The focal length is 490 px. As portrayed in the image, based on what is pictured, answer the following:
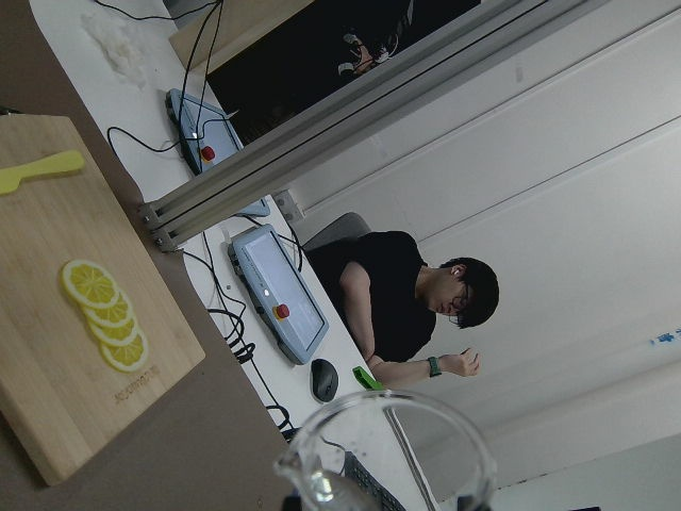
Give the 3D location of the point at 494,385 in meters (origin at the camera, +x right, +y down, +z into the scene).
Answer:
(0.821, 0.711, 2.649)

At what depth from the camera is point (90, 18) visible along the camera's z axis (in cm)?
91.7

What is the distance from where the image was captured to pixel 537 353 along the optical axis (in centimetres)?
256.4

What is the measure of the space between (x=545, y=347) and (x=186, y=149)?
2.18m

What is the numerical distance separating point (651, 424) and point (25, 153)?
2347 millimetres

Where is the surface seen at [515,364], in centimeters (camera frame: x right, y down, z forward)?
(91.8, 58.5, 260.1)

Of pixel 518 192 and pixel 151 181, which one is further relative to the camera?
pixel 518 192

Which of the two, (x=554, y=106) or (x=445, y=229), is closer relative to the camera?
(x=554, y=106)

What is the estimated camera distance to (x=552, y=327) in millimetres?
2520

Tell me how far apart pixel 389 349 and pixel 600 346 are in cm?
143.8

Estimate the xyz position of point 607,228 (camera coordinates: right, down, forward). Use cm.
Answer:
(126.9, -12.2, 235.2)

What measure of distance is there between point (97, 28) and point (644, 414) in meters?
2.35

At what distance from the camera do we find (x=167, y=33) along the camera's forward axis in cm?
121.0

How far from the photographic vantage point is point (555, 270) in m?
2.45

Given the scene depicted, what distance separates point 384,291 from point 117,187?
1.07 meters

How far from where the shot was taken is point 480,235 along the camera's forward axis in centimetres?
246.9

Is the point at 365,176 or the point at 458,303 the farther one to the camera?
the point at 365,176

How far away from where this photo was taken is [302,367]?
3.485 feet

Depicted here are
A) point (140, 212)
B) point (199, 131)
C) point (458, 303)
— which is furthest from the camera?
point (458, 303)

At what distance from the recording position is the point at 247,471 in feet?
1.99

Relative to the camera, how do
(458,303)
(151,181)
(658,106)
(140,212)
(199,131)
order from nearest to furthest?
(140,212)
(151,181)
(199,131)
(458,303)
(658,106)

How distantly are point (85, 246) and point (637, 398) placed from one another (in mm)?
2333

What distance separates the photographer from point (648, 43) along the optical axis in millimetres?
2132
